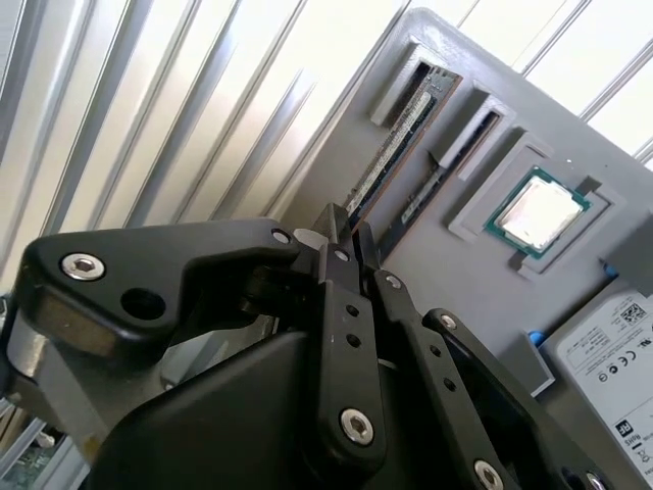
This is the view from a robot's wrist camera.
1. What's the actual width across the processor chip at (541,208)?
0.036 metres
